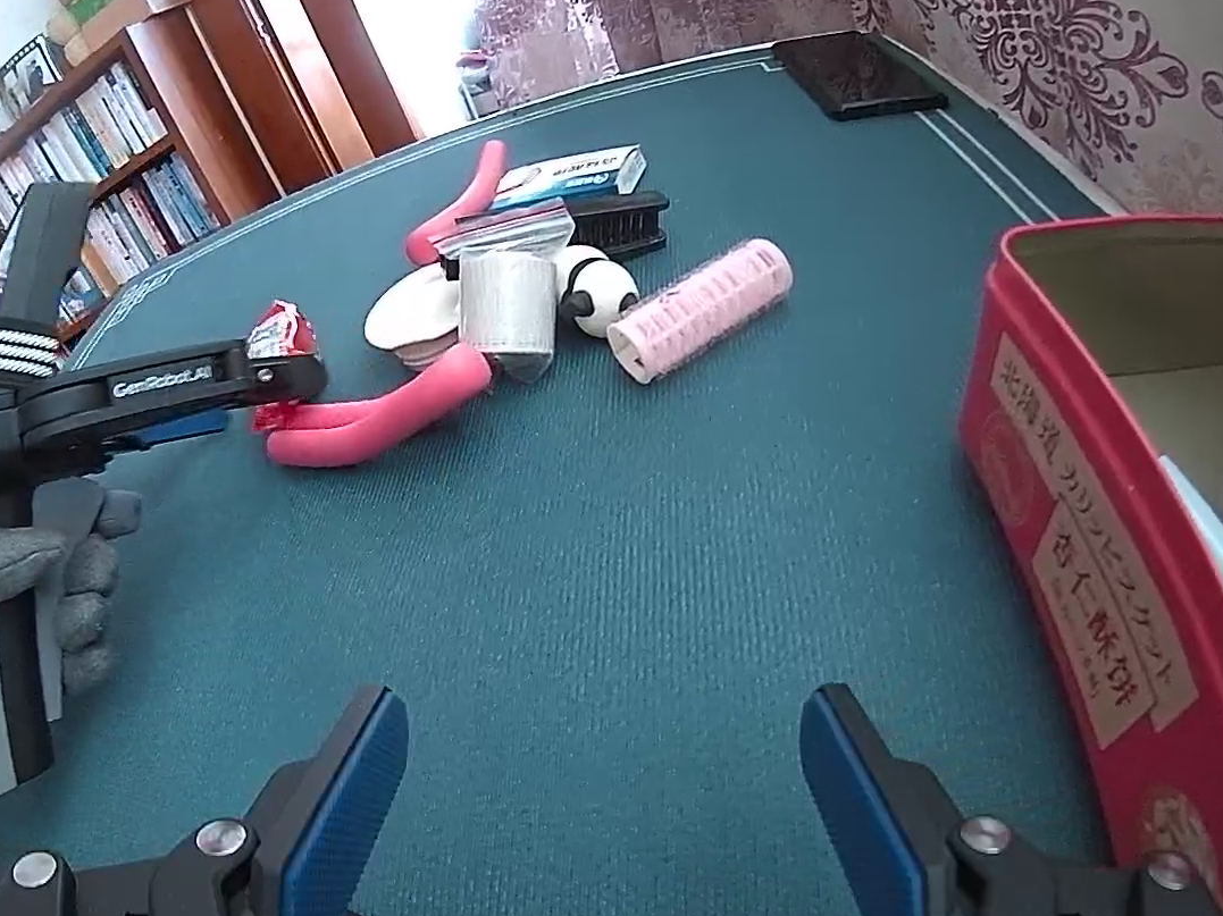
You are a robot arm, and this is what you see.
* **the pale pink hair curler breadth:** 2.6 centimeters
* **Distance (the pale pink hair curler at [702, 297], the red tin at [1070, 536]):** 15.2 centimeters
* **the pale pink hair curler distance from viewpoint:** 23.5 centimeters
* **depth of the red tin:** 12.1 centimeters
